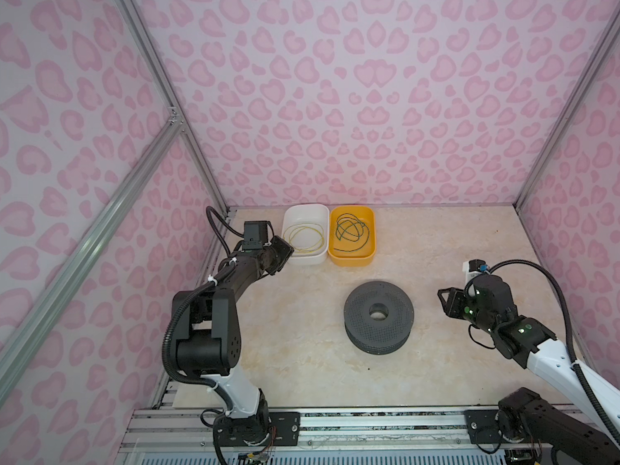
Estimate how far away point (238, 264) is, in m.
0.636
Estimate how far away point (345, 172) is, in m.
1.143
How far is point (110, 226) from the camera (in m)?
0.674
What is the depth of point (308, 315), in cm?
94.6
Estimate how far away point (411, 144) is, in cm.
106.3
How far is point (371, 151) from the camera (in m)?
1.078
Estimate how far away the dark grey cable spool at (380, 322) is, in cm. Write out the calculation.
Edges: (380, 290), (380, 354)
Physical size ≈ 17.9 cm
Apparent size = 354 - 290 = 64 px
Focal length ≈ 310 px
Depth = focal length * physical size / apparent size = 310 * 17.9 / 64 = 86.7 cm
